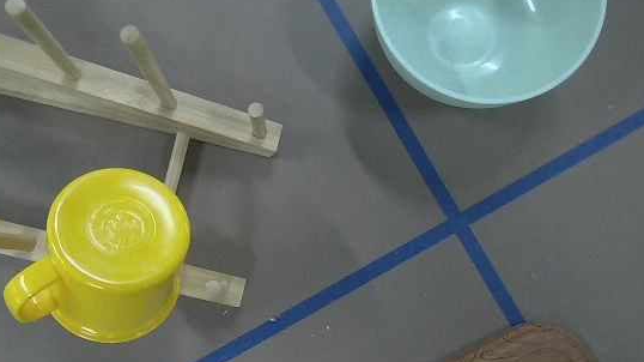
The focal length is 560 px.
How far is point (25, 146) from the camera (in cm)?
37.2
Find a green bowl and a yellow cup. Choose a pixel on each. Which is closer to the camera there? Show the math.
Green bowl: at (481, 31), depth ≈ 36.4 cm
Yellow cup: at (107, 281), depth ≈ 24.9 cm
Compare the depths: 24.9 < 36.4
Closer to the camera: yellow cup
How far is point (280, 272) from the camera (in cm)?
36.2
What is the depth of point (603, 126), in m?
0.36
